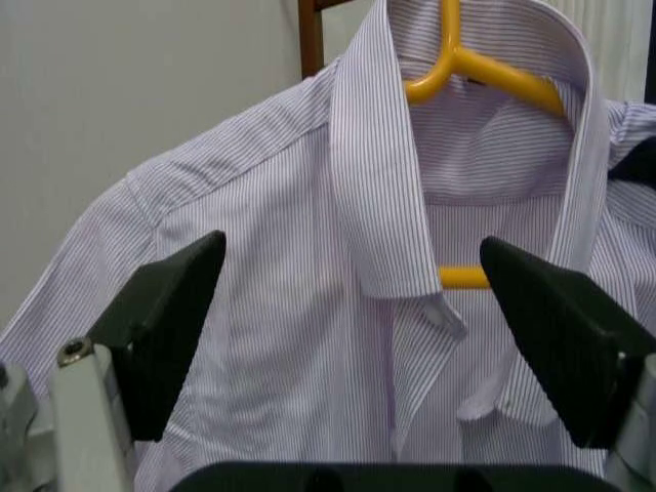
In this image, the depth of the spot at pixel (64, 89) is roughly 45 cm.
The camera's distance to the spot at pixel (29, 258) comes out to 42 cm.
Looking through the camera, the spot at pixel (165, 140) is about 57 cm away.
As far as I can tell, the spot at pixel (55, 153) is 44 cm from the camera.
Relative to the camera, the spot at pixel (45, 150) sits at a depth of 43 cm.
The distance between the lens and the spot at pixel (52, 242) is 44 cm.
